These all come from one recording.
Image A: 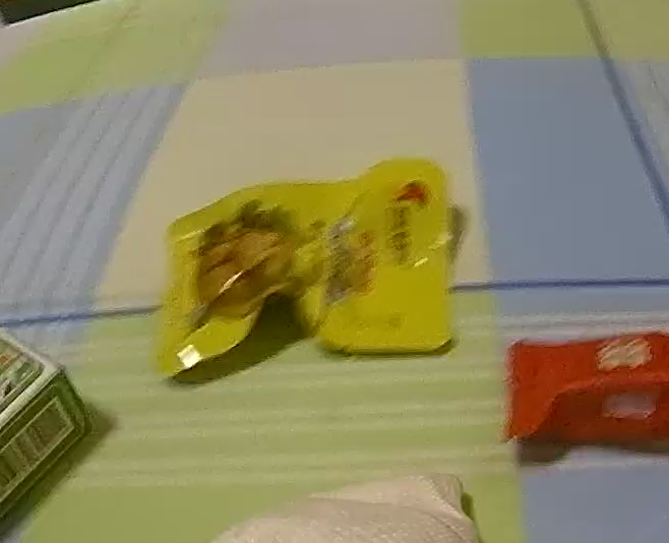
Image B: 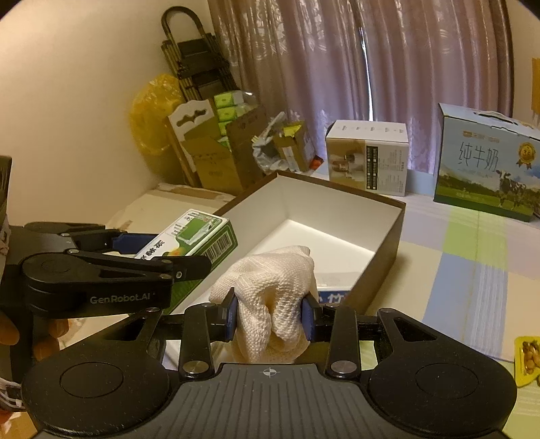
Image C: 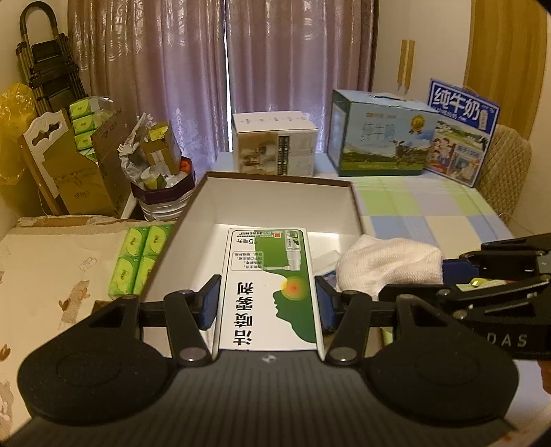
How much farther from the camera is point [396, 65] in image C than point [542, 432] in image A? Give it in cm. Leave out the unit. 74.7
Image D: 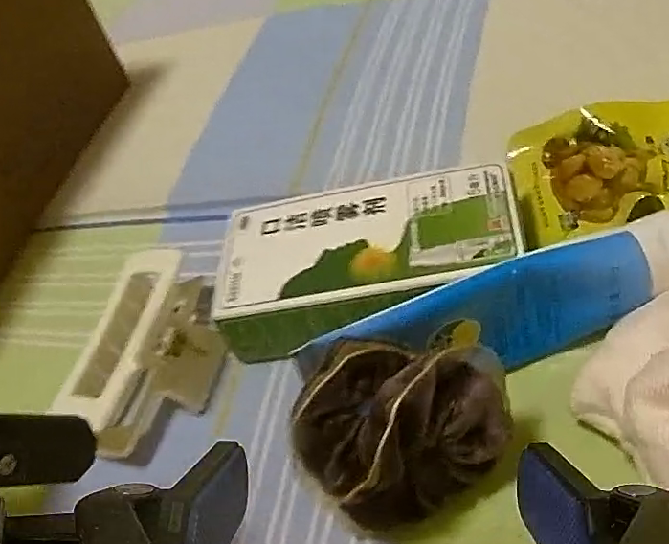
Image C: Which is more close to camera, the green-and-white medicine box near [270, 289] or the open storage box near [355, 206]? green-and-white medicine box
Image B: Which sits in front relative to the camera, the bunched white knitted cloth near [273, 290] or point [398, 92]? bunched white knitted cloth near [273, 290]
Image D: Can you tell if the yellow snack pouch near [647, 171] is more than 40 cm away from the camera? no
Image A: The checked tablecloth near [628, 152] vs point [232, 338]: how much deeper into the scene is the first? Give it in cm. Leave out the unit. 7.5
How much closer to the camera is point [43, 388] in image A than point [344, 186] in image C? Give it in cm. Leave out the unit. 19.6
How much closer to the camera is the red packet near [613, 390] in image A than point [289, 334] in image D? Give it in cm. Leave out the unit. 6.8
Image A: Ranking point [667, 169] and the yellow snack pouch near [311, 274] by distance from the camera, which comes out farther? point [667, 169]
